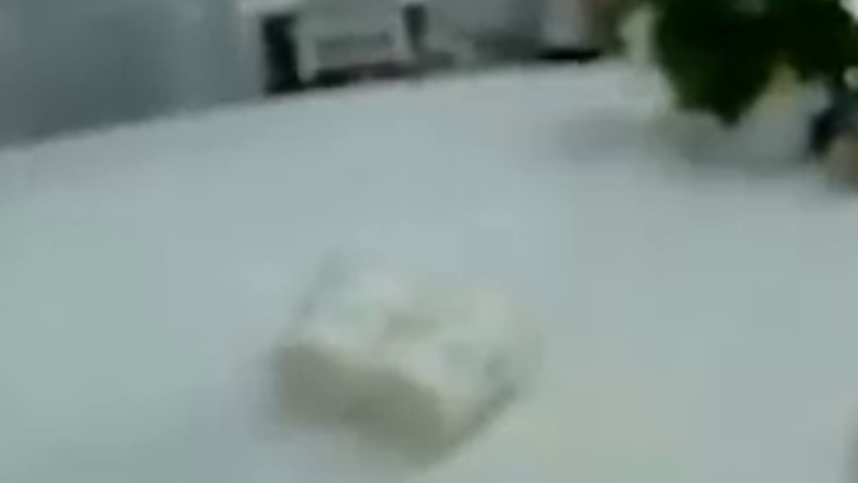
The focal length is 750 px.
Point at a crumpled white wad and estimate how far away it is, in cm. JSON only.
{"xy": [400, 351], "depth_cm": 37.1}
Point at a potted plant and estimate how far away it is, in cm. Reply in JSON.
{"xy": [761, 33], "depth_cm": 75.7}
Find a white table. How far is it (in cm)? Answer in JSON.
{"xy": [166, 435], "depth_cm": 37.2}
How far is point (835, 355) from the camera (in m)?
0.463
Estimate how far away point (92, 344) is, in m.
0.450
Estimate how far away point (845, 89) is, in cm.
81.2
